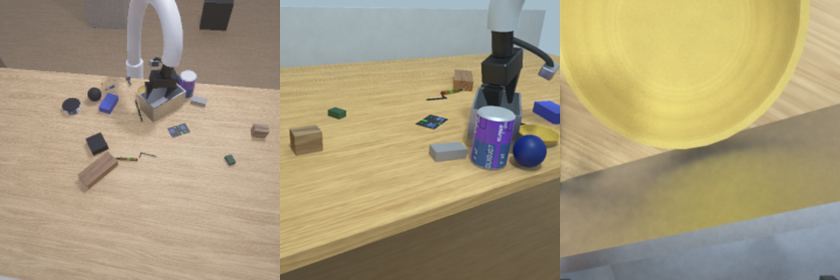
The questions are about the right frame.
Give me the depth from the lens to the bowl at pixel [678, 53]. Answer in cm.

About 15.6 centimetres.

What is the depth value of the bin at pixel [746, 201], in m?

About 0.090 metres.

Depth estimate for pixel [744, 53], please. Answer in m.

About 0.152 metres.

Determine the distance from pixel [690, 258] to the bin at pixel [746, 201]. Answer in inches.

About 4.1 inches.

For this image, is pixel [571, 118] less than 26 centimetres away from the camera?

Yes.

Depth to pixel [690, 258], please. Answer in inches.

About 7.2 inches.

